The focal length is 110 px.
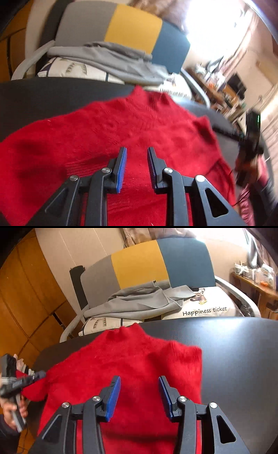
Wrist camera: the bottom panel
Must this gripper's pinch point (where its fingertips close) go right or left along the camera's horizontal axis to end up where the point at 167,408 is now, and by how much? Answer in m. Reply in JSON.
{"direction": "right", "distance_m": 0.022}

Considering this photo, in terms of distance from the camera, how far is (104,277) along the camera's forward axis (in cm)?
71.4

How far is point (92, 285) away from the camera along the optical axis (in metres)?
0.78

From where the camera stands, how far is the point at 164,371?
0.17 meters

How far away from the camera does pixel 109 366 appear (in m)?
0.24

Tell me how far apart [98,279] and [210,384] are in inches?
39.57

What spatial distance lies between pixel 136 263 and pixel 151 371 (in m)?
0.78

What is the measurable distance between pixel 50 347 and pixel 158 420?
0.81m

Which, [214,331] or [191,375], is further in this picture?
[214,331]

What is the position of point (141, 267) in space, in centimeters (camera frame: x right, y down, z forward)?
(2.2, -59.5, 61.5)

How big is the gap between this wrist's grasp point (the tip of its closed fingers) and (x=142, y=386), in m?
0.06

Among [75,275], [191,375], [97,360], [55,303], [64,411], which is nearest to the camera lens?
[64,411]

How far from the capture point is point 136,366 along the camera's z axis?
215mm

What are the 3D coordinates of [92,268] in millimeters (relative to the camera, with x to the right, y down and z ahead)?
(-415, -721, 691)

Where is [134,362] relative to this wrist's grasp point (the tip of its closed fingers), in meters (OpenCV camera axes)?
(-0.010, -0.008, 0.094)

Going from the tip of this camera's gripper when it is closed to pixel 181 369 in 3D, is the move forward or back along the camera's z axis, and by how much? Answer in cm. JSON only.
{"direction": "forward", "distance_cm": 3.1}

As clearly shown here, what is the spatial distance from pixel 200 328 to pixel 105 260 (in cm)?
89.2

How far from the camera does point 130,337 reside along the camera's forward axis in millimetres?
289

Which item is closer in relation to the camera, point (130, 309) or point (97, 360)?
point (97, 360)

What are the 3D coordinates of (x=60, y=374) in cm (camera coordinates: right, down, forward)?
(-26.4, 8.7, 28.6)

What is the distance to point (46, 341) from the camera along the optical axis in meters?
0.86

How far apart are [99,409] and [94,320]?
2.448 ft

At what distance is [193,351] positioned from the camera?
177 mm

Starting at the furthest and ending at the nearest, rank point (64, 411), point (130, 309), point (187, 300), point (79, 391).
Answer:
1. point (130, 309)
2. point (187, 300)
3. point (79, 391)
4. point (64, 411)

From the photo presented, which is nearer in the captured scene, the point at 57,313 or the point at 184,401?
the point at 184,401

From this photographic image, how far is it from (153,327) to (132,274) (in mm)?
609

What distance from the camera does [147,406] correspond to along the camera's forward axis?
0.508 feet
